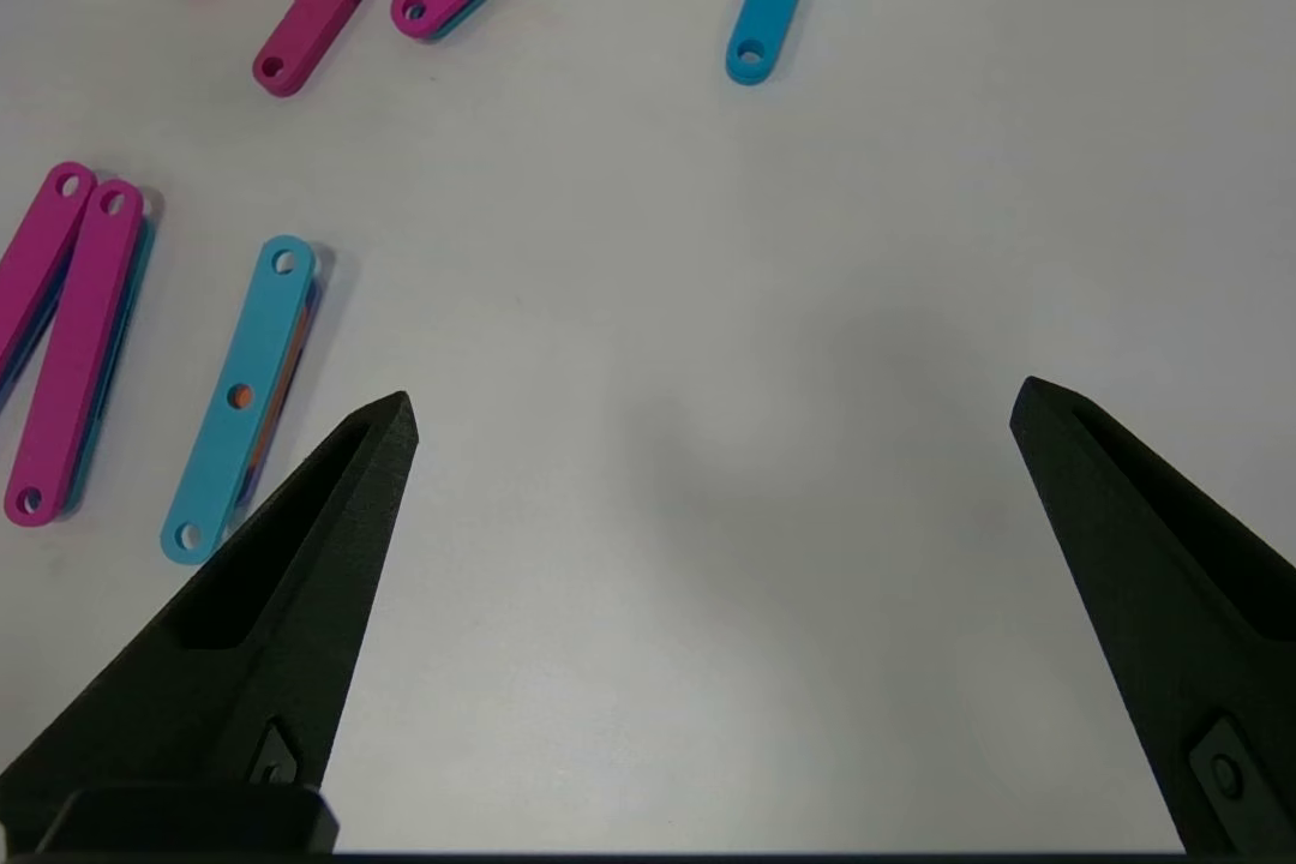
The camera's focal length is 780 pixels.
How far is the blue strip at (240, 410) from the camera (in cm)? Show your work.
True span ≈ 11.7 cm
Edges: (186, 563), (301, 240)
Span in the image = √((301 − 186)² + (563 − 240)²) = 343 px
Distance from the camera = focal length × true span / span in the image = 780 × 11.7 / 343 = 26.6 cm
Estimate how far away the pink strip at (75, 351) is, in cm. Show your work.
True span ≈ 12.8 cm
Edges: (27, 526), (124, 181)
Span in the image = √((124 − 27)² + (526 − 181)²) = 358 px
Distance from the camera = focal length × true span / span in the image = 780 × 12.8 / 358 = 27.9 cm
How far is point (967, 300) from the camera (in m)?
0.265
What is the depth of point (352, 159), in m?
0.294
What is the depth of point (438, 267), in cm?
28.3
